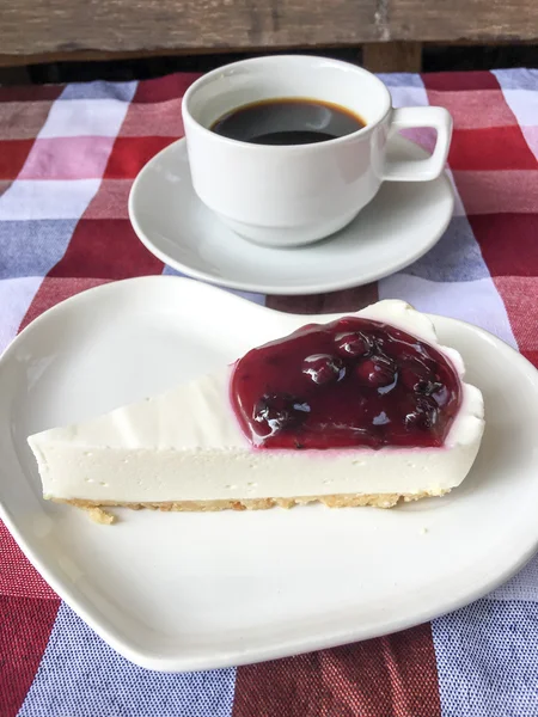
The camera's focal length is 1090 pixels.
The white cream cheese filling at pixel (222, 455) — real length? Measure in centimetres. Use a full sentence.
At full length, the white cream cheese filling at pixel (222, 455) measures close to 13.8 centimetres.
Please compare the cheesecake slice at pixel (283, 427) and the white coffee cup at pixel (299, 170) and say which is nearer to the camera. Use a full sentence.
From the camera's viewpoint, the closer of the cheesecake slice at pixel (283, 427) and the white coffee cup at pixel (299, 170) is the cheesecake slice.
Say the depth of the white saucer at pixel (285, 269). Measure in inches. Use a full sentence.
Looking through the camera, the white saucer at pixel (285, 269) is about 16.4 inches away.
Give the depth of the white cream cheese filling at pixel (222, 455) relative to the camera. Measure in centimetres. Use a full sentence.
Along the camera's viewing axis, the white cream cheese filling at pixel (222, 455) is 33.6 centimetres out.
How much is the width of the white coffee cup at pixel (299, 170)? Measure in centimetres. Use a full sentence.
Edge to edge, the white coffee cup at pixel (299, 170) spans 9.9 centimetres.
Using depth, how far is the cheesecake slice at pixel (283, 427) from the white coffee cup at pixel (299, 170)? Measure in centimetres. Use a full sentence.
The segment joining the cheesecake slice at pixel (283, 427) and the white coffee cup at pixel (299, 170) has a length of 10.9 centimetres.
